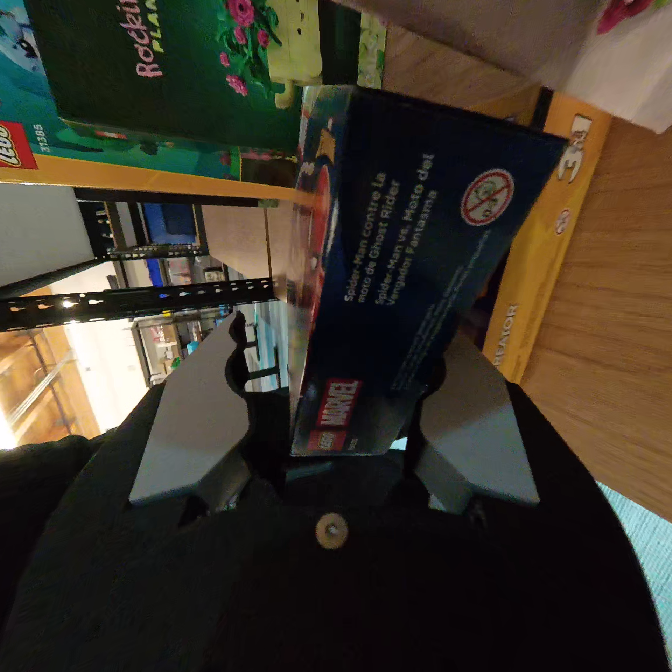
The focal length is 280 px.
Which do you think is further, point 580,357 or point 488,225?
point 580,357

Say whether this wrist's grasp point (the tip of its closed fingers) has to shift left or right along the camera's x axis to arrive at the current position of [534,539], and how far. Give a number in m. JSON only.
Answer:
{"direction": "right", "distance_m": 0.036}

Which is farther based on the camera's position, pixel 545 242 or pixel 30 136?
pixel 30 136

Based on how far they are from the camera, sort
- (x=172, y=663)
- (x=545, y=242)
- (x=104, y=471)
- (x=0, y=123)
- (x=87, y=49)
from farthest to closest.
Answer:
(x=0, y=123) → (x=87, y=49) → (x=545, y=242) → (x=104, y=471) → (x=172, y=663)

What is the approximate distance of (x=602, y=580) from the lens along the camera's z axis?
4.7 centimetres

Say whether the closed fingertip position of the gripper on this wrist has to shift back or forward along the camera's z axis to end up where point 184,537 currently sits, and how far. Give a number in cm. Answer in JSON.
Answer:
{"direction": "back", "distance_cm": 10.4}

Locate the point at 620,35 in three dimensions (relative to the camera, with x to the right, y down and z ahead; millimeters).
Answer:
(66, -69, 65)

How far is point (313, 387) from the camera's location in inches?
3.59

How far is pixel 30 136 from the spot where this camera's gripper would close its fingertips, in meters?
0.224

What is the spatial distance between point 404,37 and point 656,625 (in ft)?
0.954

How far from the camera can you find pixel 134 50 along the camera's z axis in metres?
0.148

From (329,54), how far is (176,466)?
259 millimetres

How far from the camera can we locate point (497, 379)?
0.291 ft

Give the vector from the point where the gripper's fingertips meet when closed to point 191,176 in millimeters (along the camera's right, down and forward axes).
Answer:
(-116, -113, 73)

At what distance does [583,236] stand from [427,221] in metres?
0.113

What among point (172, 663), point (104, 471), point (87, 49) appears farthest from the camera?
point (87, 49)

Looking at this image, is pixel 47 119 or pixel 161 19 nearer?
pixel 161 19

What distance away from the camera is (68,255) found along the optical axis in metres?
1.029

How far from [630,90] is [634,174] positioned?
0.045 metres

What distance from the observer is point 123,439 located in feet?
0.226

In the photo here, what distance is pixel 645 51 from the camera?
0.071 meters

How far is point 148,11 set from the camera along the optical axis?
0.477 ft

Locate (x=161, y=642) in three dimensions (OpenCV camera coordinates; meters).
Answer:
(-0.023, 0.041, 0.038)

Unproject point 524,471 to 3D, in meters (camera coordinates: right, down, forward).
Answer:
(0.042, 0.030, 0.063)

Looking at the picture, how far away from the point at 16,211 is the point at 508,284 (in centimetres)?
111.9

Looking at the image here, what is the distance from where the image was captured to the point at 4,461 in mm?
303

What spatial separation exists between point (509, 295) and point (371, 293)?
0.276 ft
